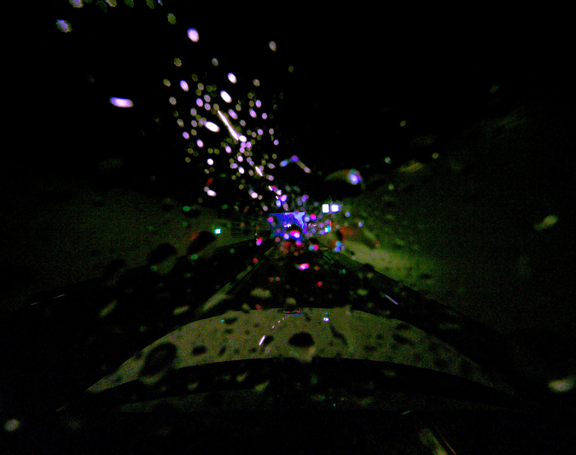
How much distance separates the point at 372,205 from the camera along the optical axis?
24.2 ft

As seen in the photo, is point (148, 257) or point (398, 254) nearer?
point (398, 254)

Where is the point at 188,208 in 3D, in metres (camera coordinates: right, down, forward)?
(-6.13, -1.00, 12.74)

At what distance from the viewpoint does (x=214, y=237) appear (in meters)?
16.6

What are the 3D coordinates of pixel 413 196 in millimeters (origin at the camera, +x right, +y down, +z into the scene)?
(2774, -672, 4919)

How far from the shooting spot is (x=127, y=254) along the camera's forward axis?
8074 millimetres

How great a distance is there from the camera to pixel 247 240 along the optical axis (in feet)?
84.4

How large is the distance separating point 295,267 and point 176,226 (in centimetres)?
719

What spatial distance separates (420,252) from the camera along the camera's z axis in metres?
4.75

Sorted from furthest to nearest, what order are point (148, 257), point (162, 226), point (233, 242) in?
point (233, 242) > point (162, 226) > point (148, 257)

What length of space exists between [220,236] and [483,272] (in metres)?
17.2

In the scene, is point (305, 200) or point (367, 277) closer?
point (367, 277)

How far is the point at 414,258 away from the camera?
498 cm

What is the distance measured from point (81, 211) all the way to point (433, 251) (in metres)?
9.37

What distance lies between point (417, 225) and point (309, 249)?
10051 millimetres

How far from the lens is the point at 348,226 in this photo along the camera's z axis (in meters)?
10.7

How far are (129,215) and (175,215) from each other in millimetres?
3107

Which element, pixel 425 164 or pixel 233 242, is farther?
pixel 233 242

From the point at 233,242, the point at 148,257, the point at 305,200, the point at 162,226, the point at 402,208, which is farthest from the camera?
the point at 305,200

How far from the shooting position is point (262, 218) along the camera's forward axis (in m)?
38.0

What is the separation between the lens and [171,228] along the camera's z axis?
10982 mm

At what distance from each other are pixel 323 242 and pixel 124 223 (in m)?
14.6

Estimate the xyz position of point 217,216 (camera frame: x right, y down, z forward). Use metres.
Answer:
(-6.11, -0.77, 17.63)
